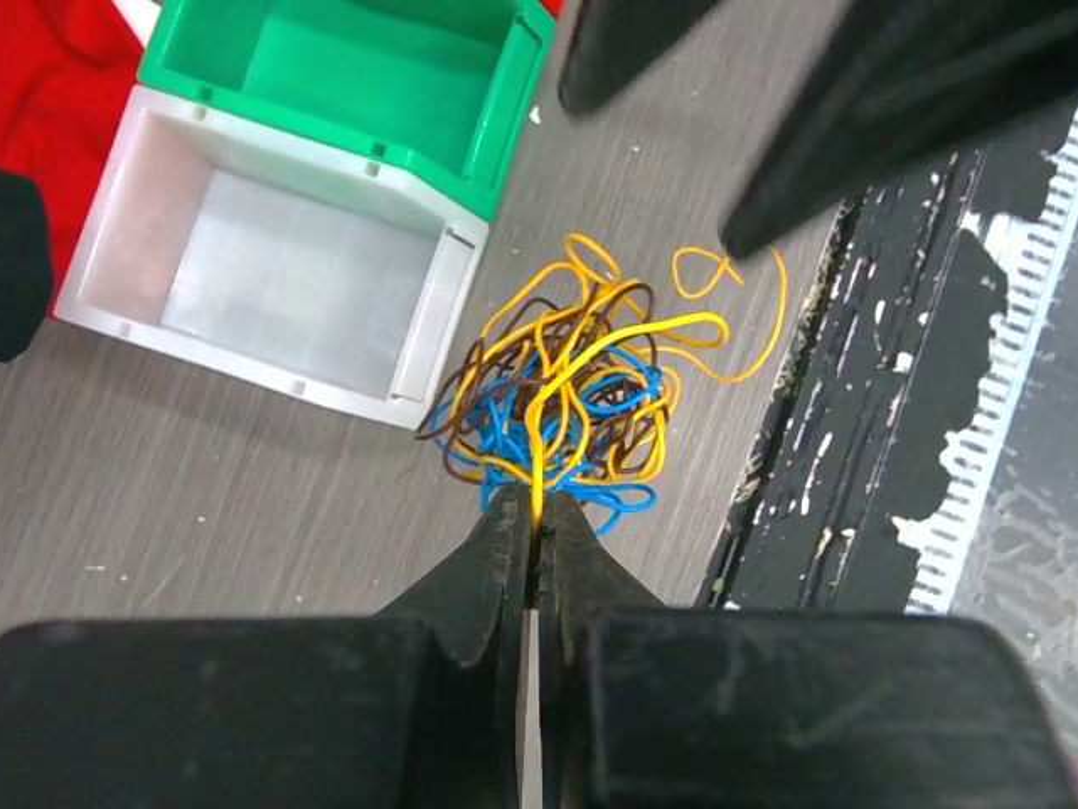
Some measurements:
Q: In a vertically flipped version of this photo, is the white bin at (277, 260) on the left or right?
[A] left [B] right
A: [A]
Q: Assuming x increases rightward, does the white bin at (277, 260) have a larger x-coordinate than the image's centre pixel?
[A] yes [B] no
A: [B]
